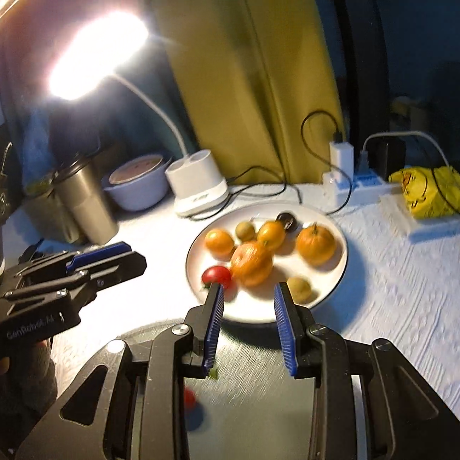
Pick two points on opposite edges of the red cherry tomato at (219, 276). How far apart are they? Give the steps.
True span ≈ 3.1 cm
Endpoints: (201, 276), (231, 277)
Apparent span = √((231 - 201)² + (277 - 276)²) = 30 px
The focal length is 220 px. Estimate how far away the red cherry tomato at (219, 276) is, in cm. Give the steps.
Depth = focal length · true span / apparent span = 220 · 3.1 / 30 = 22.7 cm
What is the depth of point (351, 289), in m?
0.202
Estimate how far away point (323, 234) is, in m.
0.213
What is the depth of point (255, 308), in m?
0.204
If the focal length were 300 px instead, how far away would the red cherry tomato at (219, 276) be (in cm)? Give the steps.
Depth = focal length · true span / apparent span = 300 · 3.1 / 30 = 31.0 cm
